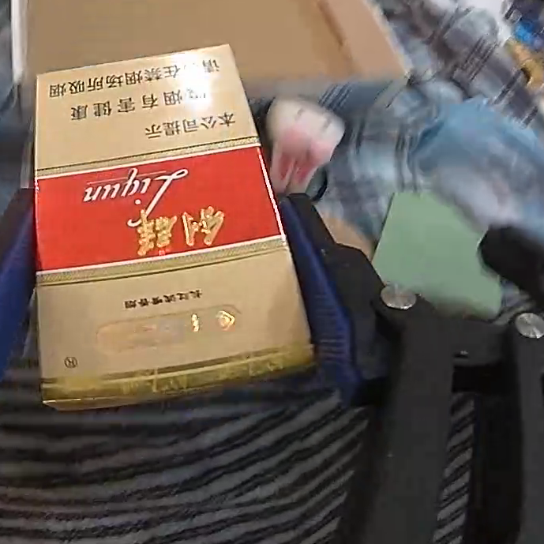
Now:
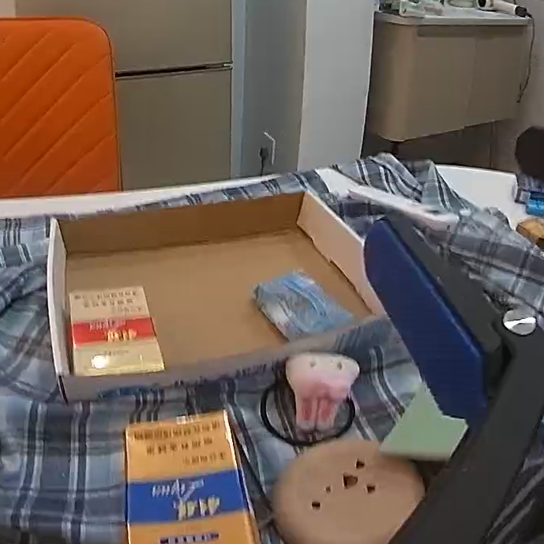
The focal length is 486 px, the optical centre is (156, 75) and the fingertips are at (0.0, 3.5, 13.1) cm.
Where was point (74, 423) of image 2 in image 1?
[27, 141]
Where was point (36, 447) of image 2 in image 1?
out of view
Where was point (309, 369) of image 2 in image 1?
[294, 121]
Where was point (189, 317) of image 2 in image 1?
[166, 29]
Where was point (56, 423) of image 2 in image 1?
[7, 142]
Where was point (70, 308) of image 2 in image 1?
out of view
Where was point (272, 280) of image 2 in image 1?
[257, 8]
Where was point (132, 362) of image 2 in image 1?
[99, 69]
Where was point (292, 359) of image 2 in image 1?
[277, 104]
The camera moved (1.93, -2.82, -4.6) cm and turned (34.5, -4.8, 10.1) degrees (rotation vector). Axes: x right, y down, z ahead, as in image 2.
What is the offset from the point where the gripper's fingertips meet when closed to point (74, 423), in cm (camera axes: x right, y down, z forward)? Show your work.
Match in image 1: (27, 141)
Lens distortion: too large to triangulate
Depth by eye ≈ 22.3 cm
Right of the camera ≈ -4.7 cm
Down from the camera ≈ 19.9 cm
Offset = (right, down, depth) - fingertips = (-4.7, 19.9, 22.3) - (0.0, 3.5, 13.1) = (-4.7, 16.4, 9.2) cm
Would closing now pinch that exact spot? no
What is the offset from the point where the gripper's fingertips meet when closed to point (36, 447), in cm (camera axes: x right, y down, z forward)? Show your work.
Match in image 1: out of view, so can't triangulate
Depth by eye ≈ 21.0 cm
Right of the camera ≈ -6.8 cm
Down from the camera ≈ 21.1 cm
Offset = (right, down, depth) - fingertips = (-6.8, 21.1, 21.0) - (0.0, 3.5, 13.1) = (-6.8, 17.6, 7.9) cm
Would closing now pinch that exact spot? no
